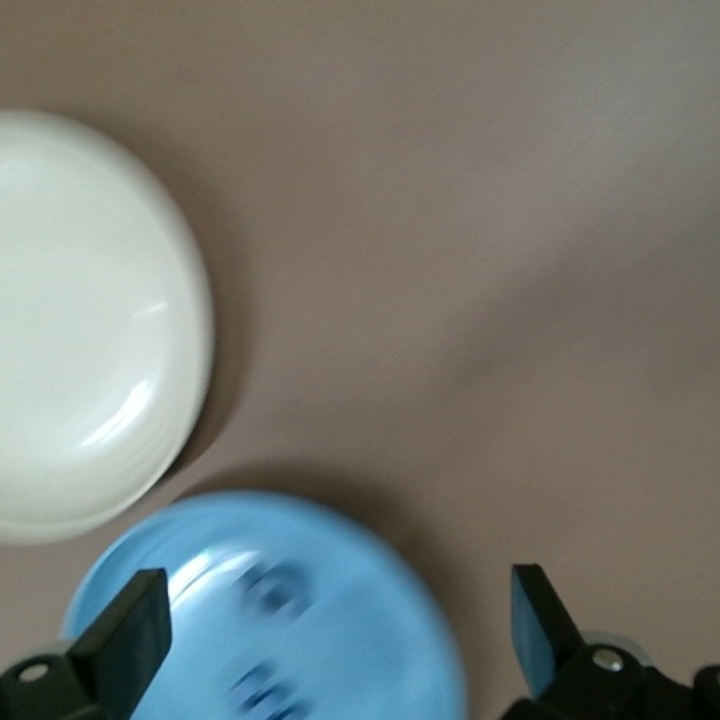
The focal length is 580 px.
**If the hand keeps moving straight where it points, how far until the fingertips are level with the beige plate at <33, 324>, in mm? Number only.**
156

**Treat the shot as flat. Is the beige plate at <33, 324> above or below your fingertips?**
above

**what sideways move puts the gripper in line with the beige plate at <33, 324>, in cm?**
17.5 to the left

